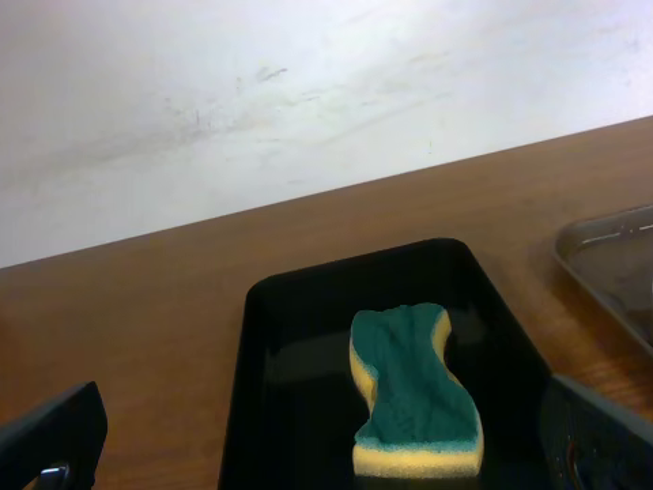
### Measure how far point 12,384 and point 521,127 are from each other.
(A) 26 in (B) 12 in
(A) 26 in

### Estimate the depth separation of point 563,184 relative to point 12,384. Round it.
3 in

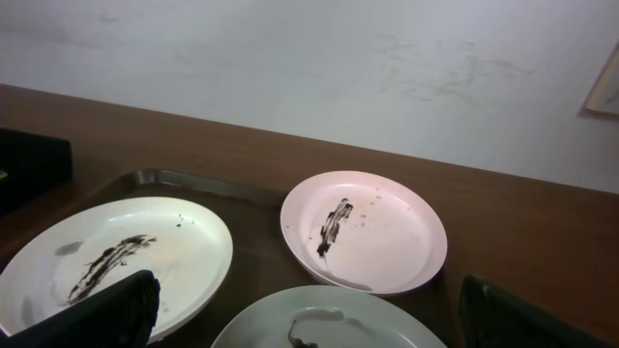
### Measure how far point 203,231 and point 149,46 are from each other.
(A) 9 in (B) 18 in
(B) 18 in

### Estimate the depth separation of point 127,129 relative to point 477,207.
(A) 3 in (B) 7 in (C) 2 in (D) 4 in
(D) 4 in

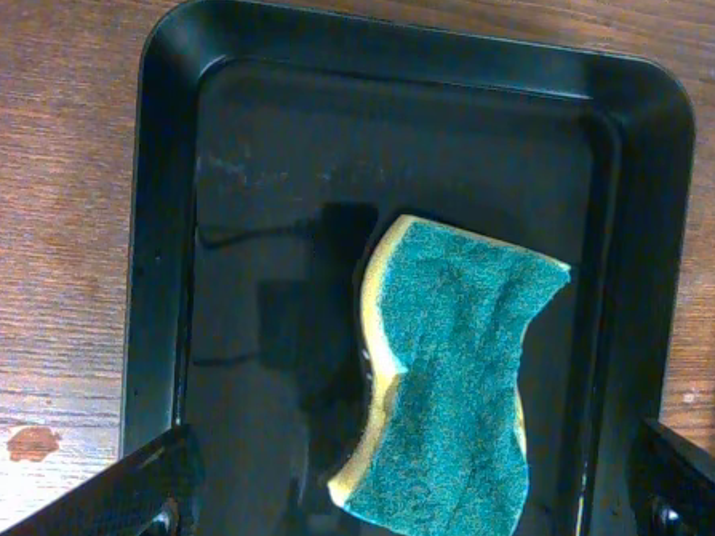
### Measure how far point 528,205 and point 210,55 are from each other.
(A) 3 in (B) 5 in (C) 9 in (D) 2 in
(B) 5 in

